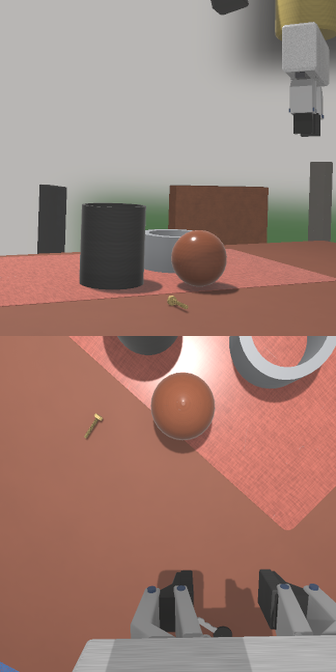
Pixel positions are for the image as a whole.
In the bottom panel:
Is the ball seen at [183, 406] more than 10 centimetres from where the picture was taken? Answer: yes
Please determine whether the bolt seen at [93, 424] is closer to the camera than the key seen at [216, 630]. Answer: yes
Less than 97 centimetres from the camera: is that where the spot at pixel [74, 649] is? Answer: yes
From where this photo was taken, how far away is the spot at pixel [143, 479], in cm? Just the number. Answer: 33.4
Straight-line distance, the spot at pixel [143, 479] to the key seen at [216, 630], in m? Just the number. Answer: 0.237
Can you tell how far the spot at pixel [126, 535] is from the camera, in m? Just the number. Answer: 0.352
